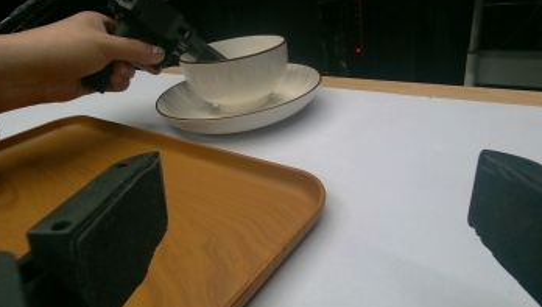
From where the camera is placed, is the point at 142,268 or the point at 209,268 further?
the point at 209,268

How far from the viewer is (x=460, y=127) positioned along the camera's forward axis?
0.923ft

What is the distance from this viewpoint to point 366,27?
1679mm

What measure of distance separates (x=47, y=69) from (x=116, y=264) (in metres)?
0.297

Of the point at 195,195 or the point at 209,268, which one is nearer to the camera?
the point at 209,268

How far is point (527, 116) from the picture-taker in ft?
0.914

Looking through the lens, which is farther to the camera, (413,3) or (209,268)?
(413,3)

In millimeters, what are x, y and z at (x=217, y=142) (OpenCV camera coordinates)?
(-50, -11, 321)

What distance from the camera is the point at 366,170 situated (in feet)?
0.806

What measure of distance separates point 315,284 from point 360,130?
173 mm

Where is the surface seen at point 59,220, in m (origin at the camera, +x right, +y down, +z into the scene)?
(-0.038, 0.012, 0.062)

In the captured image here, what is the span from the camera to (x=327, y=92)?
1.331ft

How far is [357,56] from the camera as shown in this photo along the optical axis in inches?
69.35

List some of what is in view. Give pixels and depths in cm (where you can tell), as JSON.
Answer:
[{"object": "saucer", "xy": [284, 97]}, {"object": "bowl", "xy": [237, 69], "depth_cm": 31.6}]

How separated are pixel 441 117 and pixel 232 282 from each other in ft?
0.786

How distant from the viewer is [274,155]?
28.5cm

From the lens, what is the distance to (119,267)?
7.2cm

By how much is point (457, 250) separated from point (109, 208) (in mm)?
168
